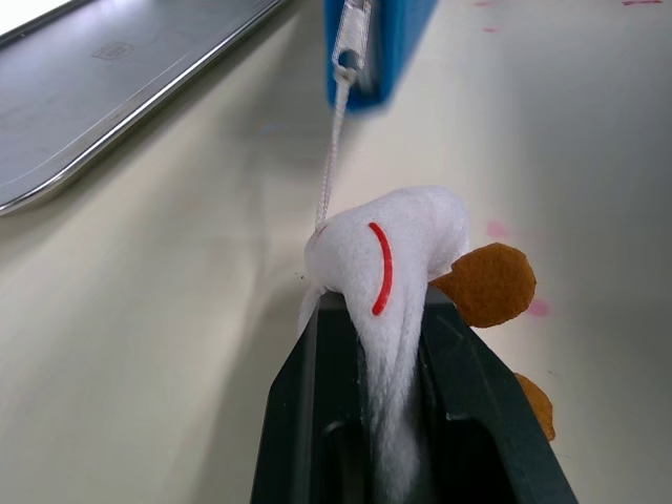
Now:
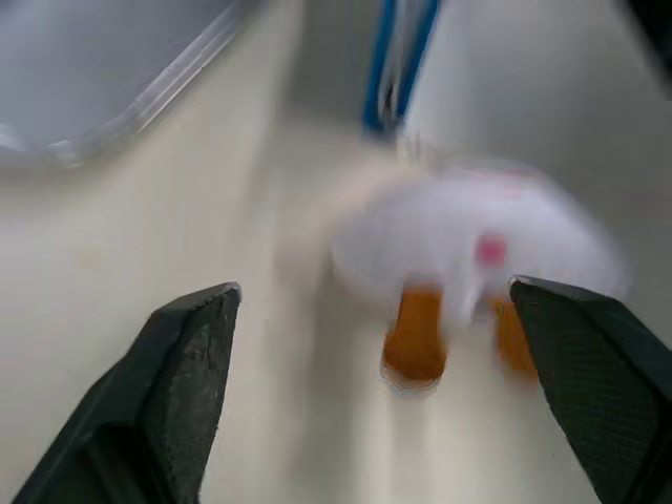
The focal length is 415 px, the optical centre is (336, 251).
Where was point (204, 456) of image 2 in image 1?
on the gripper
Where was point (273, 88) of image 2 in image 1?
[253, 103]
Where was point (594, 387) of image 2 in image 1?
on the gripper
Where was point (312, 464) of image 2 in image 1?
out of view
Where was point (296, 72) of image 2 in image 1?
[285, 83]
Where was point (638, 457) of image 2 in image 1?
on the gripper
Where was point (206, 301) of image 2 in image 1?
on the gripper
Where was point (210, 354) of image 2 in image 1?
on the gripper
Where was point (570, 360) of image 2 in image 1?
on the gripper
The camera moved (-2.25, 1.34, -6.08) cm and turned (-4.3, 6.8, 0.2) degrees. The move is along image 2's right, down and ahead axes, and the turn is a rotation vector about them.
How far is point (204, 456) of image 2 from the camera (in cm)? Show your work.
In image 1: it moves with the camera, so can't triangulate
Estimated depth ≈ 7.3 cm
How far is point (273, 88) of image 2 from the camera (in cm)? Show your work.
In image 1: (253, 103)
Lens distortion: small
With the camera's turn undone = (253, 103) rotated by (4.3, -6.8, -0.2) degrees = (196, 62)
Parallax in x = 196 − 273 = -77 px
Pixels from centre = 196 − 336 = -140 px
Depth = (focal length × move right − pixels from centre × move ahead) ÷ parallax = (415 × (-2.25) − (-140) × (-6.08)) ÷ (-77) = (-933.75 − 851.2) ÷ (-77) = -1784.95 ÷ (-77) = 23.2 cm
